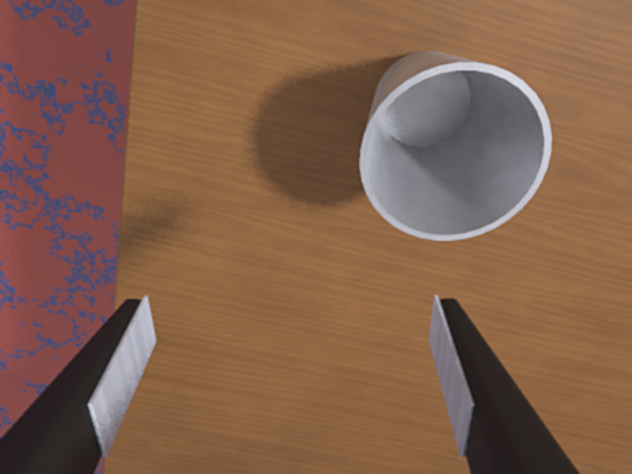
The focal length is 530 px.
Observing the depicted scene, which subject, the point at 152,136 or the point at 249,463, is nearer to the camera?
the point at 152,136

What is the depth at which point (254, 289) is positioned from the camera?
1.235ft

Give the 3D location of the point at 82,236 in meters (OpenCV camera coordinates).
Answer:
(-0.498, -0.001, 1.128)

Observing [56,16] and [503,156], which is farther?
[56,16]

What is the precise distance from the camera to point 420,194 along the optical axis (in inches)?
10.81

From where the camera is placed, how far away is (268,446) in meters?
0.460

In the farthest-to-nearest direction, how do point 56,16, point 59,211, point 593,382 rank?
point 59,211 → point 56,16 → point 593,382

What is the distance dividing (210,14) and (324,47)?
64 mm

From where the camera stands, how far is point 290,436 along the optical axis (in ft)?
1.484

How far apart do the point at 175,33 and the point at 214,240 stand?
13.2 cm

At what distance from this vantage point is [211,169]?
0.331m

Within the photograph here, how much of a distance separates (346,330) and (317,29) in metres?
0.211

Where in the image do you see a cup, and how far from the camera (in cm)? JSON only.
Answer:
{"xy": [452, 146], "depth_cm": 30.5}

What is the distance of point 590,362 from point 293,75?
30.6 centimetres

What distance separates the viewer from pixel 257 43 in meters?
0.293

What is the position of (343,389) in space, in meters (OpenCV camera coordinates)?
(0.022, 0.122, 0.423)

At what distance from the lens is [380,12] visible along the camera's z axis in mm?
283

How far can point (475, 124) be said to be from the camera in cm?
29.4
